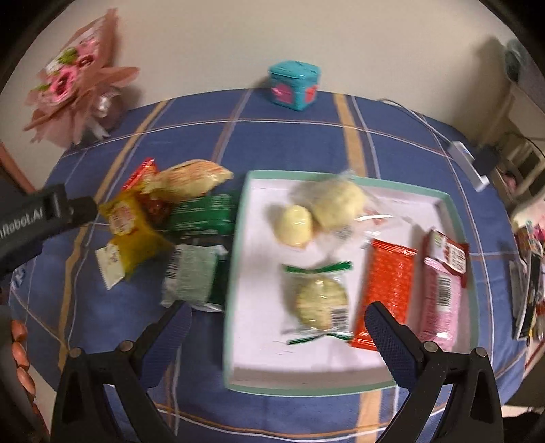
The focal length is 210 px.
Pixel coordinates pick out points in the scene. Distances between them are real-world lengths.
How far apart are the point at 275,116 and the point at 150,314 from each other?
36.2 cm

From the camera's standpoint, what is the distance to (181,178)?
7.89 inches

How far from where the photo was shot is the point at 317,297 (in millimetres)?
181

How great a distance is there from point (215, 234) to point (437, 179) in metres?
0.364

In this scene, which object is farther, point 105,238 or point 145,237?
point 105,238

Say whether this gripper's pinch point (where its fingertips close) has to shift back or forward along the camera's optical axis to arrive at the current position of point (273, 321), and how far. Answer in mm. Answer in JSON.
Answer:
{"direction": "forward", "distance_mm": 63}

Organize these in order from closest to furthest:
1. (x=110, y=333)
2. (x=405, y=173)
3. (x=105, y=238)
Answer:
(x=110, y=333) < (x=105, y=238) < (x=405, y=173)

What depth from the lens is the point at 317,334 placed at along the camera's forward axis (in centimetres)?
18.4

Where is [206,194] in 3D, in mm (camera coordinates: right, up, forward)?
(-90, 58, 256)

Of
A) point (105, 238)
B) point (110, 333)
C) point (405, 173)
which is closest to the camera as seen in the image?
point (110, 333)

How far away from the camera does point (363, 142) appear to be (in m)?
0.300

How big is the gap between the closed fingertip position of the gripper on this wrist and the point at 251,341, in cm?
8.5

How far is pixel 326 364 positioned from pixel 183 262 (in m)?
0.173

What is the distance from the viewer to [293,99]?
32.2 cm

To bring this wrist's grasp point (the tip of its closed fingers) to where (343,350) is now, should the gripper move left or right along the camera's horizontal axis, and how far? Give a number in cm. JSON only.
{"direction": "right", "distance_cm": 6.5}

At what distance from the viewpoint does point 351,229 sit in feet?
0.628

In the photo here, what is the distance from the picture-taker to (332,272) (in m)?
0.207

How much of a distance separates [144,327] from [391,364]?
0.233 meters

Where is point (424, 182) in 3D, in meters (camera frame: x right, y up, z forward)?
(0.242, 0.094, 0.270)

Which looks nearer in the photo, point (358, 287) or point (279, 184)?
point (358, 287)

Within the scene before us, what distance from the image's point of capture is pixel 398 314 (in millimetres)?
180

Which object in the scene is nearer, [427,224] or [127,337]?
[127,337]

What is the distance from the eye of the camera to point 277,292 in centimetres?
20.4

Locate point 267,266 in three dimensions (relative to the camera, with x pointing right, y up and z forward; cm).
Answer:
(-0.9, -2.8, 21.5)

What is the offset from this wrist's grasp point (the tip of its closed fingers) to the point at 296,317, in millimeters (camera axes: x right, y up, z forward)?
(19, -38, 64)

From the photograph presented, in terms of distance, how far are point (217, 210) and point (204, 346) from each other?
14.2 cm

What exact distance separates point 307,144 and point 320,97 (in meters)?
0.186
